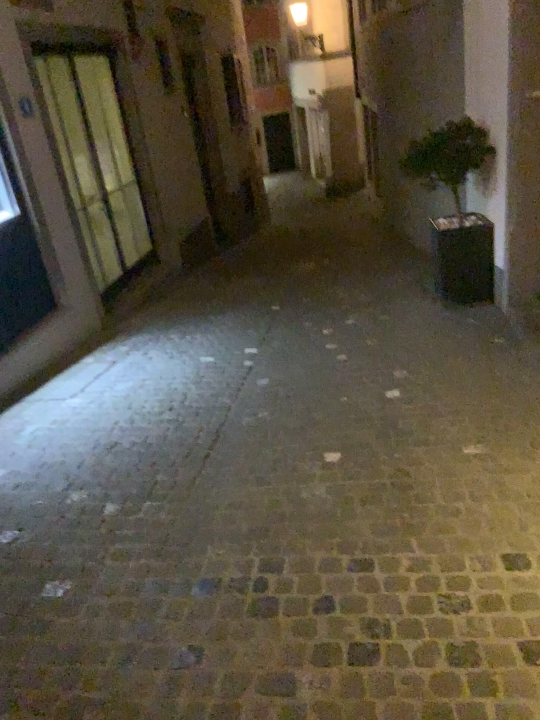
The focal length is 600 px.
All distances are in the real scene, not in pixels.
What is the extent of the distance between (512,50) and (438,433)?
2.79m

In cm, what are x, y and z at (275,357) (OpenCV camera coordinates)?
(5, 4, 471)

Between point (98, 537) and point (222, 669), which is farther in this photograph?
point (98, 537)

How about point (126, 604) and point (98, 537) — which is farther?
point (98, 537)

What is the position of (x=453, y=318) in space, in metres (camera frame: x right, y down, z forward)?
(1.50, -0.28, 4.90)

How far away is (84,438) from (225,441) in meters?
0.88

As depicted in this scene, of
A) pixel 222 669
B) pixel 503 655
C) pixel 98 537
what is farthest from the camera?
pixel 98 537

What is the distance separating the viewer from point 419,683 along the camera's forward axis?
1.70 meters

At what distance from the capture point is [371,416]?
342cm

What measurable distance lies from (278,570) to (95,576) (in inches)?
28.8

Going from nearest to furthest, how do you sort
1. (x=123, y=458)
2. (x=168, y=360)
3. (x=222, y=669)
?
(x=222, y=669) < (x=123, y=458) < (x=168, y=360)

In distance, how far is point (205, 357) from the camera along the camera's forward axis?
193 inches

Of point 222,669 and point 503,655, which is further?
point 222,669

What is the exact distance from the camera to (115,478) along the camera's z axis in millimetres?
3119

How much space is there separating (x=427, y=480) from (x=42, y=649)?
166cm

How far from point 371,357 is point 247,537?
2.17 metres

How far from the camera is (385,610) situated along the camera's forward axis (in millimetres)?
1969

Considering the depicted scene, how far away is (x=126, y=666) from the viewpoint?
1931mm

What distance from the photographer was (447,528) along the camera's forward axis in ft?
7.63

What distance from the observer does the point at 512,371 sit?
146 inches

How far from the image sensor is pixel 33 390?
4605 millimetres

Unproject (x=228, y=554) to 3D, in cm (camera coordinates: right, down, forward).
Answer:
(-16, 80, 240)

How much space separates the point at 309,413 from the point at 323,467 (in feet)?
2.24
